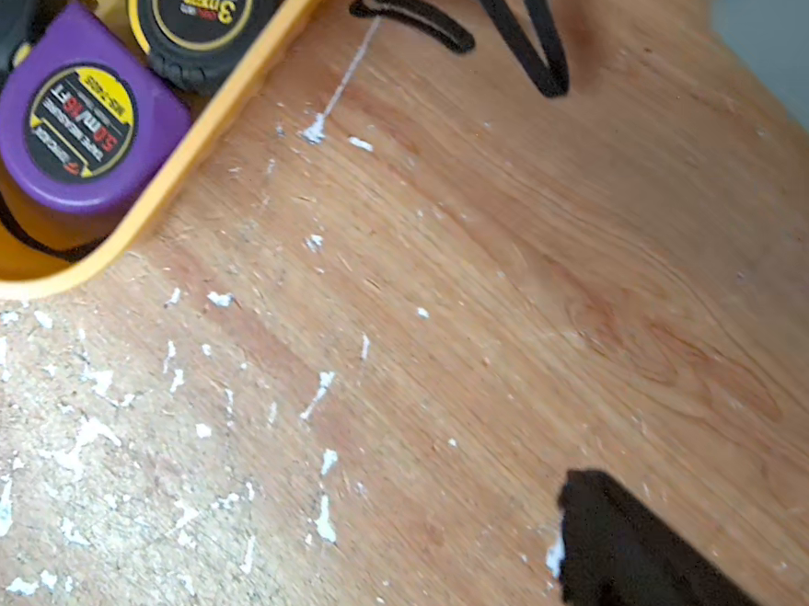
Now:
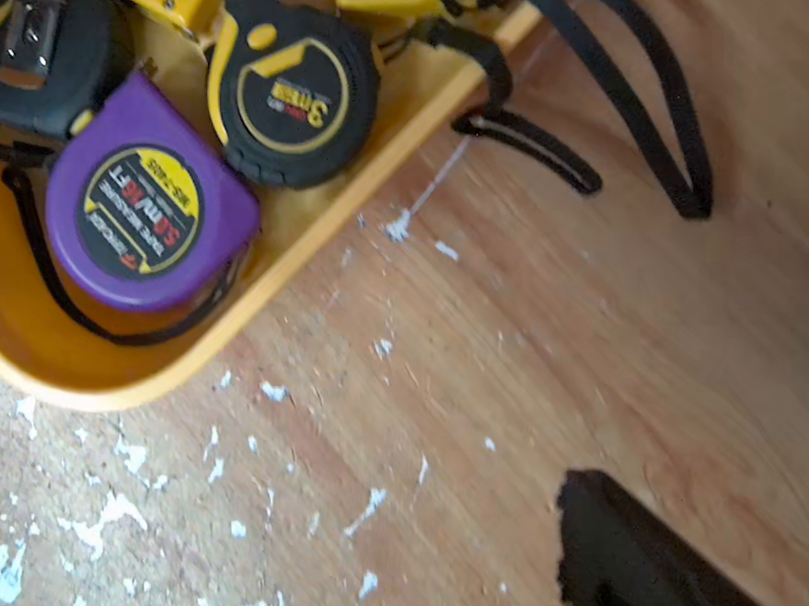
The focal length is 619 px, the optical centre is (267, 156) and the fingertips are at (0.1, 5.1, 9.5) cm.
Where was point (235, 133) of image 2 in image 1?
[155, 41]
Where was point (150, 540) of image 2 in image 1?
[124, 455]
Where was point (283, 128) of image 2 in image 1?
[197, 29]
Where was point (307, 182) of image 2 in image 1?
[224, 73]
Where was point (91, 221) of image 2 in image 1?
[37, 135]
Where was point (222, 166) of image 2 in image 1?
[150, 74]
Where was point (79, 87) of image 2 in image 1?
[14, 23]
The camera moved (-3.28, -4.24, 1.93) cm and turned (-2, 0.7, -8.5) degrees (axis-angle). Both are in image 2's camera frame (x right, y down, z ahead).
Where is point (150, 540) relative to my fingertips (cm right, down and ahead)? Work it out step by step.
Same point in image 1: (124, 455)
Lens distortion: small
With the camera's turn undone = (124, 455) rotated by (2, -0.7, 8.5) degrees = (78, 405)
Parallax in y = 405 - 540 = -135 px
Pixels from centre = 405 - 156 = 249 px
Depth = (focal length · move down - pixels from centre · move ahead) / parallax = (619 · (-4.24) - 249 · 1.93) / (-135) = (-2624.56 - 480.57) / (-135) = -3105.13 / (-135) = 23.0 cm
Right of the camera ≈ -4.4 cm
Down from the camera ≈ 13.3 cm
From the fingertips = (right, down, depth) - fingertips = (-4.4, 13.3, 23.0) - (0.1, 5.1, 9.5) = (-4.5, 8.2, 13.5) cm
Between the fingers? no
